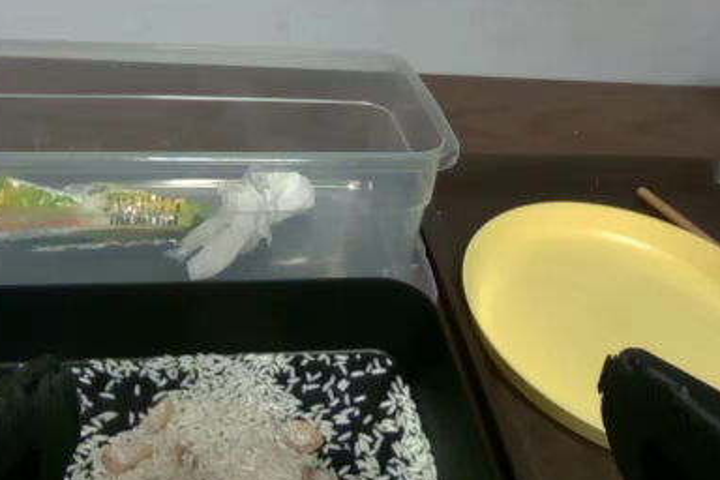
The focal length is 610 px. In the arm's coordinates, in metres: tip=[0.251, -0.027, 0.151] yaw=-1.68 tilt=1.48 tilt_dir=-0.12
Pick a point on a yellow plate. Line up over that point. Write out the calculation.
Yellow plate: at (597, 282)
Going straight down, the gripper lands: below the image
Offset right in the image: about 0.172 m
Offset up in the image: about 0.209 m
Image right, in the arm's axes = (cos(yaw), sin(yaw)) = (cos(-1.68), sin(-1.68)) = (-0.109, -0.994)
Image up, in the arm's axes = (-sin(yaw), cos(yaw)) = (0.994, -0.109)
Move = offset right * image right + offset up * image up = 0.172 * (-0.109, -0.994) + 0.209 * (0.994, -0.109) = (0.189, -0.194) m
Target = tip + move = (0.251, -0.027) + (0.189, -0.194) = (0.440, -0.221) m
Length of the move = sqrt(0.189^2 + (-0.194)^2) = 0.271 m
Lined up to begin with (within 0.02 m)? 0.271 >= 0.02, so no
